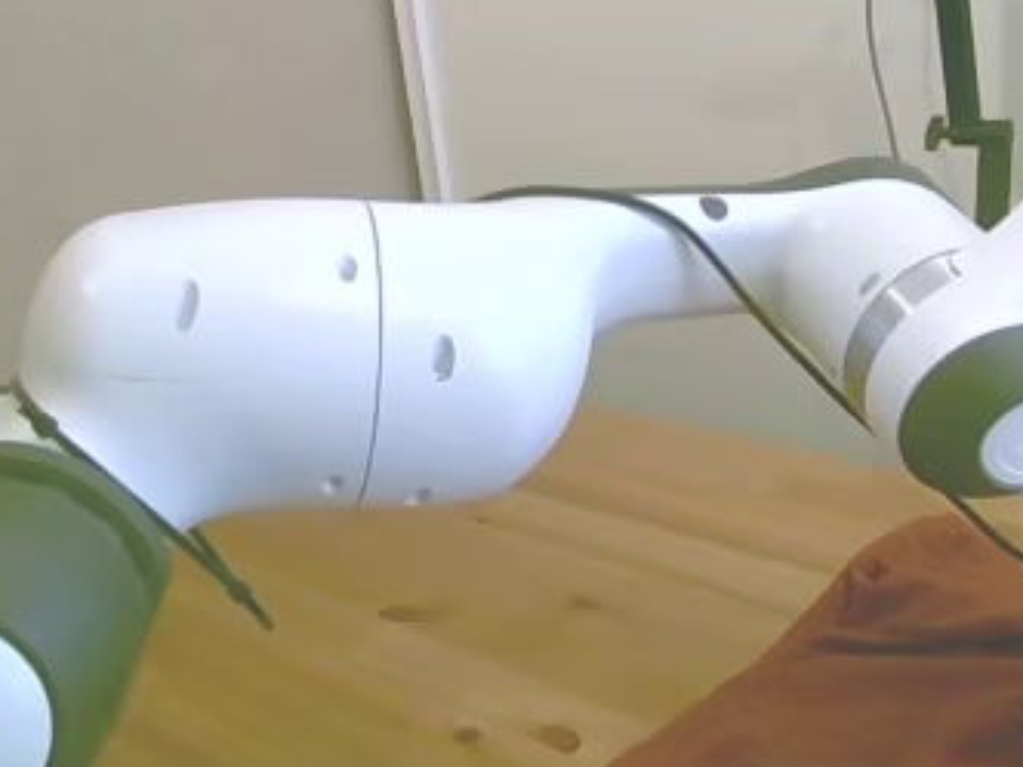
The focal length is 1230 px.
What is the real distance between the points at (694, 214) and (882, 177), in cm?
9.8
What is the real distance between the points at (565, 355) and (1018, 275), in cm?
19.1
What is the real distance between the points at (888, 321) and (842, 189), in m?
0.087
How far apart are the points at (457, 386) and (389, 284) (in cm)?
4.1
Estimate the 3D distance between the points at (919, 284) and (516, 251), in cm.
18.3
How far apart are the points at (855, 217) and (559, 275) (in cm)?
18.8
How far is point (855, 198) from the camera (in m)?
0.558
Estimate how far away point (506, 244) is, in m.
0.421
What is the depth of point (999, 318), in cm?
47.0
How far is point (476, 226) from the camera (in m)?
0.424
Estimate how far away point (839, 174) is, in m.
0.576
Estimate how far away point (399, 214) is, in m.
0.417
